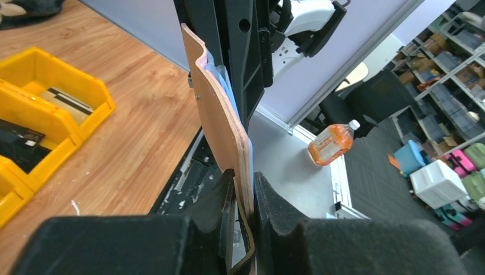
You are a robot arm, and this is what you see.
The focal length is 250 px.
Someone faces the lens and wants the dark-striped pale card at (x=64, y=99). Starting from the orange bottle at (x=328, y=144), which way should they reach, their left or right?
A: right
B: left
A

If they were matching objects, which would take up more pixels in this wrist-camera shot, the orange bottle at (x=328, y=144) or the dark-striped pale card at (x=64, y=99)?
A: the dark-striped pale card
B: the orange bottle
A

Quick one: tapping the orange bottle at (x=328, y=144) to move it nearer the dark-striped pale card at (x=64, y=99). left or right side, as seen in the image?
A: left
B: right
B

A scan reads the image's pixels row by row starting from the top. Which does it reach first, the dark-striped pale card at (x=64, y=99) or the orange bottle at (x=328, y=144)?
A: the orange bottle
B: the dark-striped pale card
B

